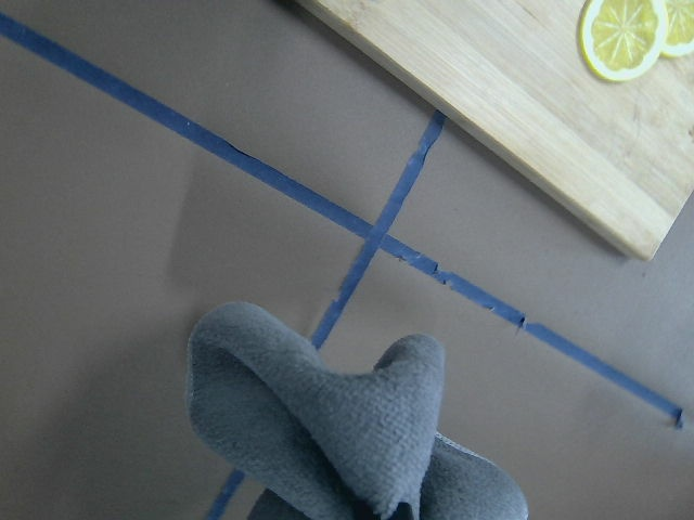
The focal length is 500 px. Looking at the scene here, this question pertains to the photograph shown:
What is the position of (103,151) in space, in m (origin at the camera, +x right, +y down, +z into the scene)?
(-0.127, -0.059, 0.263)

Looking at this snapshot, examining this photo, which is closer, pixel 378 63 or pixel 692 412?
pixel 378 63

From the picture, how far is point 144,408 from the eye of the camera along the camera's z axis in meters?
0.29

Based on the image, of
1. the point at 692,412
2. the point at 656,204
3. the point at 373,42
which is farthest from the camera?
the point at 692,412

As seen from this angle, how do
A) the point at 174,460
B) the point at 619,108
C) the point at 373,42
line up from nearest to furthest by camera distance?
the point at 373,42 → the point at 174,460 → the point at 619,108

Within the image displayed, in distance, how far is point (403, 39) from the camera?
0.28m

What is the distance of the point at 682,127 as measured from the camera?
343mm

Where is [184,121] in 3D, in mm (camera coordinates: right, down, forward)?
(-87, -76, 271)

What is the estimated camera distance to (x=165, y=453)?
301 millimetres

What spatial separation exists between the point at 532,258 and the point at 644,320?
114 mm

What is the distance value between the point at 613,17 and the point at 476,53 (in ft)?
0.31

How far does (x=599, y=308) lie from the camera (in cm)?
36.6

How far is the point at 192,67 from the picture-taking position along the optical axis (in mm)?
267

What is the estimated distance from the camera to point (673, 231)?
372mm

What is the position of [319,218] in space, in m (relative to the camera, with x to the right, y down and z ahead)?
(-0.017, -0.027, 0.300)

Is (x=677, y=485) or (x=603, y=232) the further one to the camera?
(x=677, y=485)

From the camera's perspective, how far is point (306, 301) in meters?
0.31

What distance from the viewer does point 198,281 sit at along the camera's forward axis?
0.29 m

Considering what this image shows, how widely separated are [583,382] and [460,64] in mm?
247

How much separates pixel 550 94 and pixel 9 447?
376 mm

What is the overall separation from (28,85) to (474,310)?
28.6cm

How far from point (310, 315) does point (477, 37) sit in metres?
0.19

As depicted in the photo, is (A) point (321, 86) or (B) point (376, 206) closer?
(A) point (321, 86)
